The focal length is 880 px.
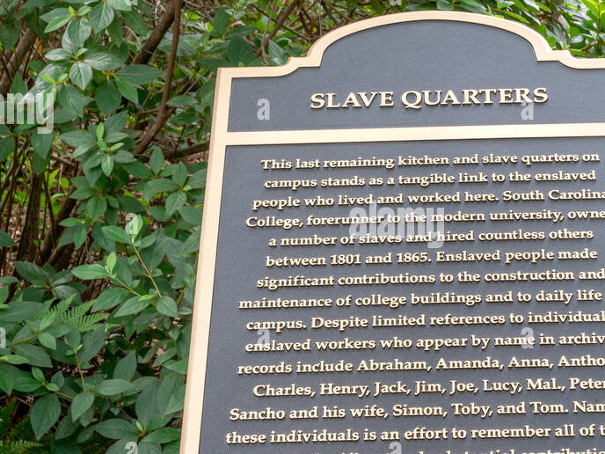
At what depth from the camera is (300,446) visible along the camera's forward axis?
87.5 inches

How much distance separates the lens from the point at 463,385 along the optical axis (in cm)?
224

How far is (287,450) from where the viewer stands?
222 centimetres

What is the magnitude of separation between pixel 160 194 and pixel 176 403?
2.82 ft

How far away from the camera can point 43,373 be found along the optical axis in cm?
340

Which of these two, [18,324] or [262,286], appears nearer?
[262,286]

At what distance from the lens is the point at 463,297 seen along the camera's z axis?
235 centimetres

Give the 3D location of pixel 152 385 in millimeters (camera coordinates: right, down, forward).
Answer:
(-498, 532, 2976)

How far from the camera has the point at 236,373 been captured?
7.63 ft

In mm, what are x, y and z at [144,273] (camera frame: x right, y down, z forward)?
(-528, 158, 3023)

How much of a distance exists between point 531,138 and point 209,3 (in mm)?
2110

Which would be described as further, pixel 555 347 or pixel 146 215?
pixel 146 215

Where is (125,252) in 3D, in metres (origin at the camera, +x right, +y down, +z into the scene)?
(-0.66, 0.10, 3.37)

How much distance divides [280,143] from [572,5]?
167cm

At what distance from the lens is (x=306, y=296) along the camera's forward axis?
2405 millimetres

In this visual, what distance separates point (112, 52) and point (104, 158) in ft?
1.26

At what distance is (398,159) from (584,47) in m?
1.53

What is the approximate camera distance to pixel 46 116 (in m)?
3.14

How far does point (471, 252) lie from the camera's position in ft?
7.90

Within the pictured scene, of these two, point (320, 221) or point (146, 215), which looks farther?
point (146, 215)

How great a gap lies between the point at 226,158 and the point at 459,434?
1037 millimetres
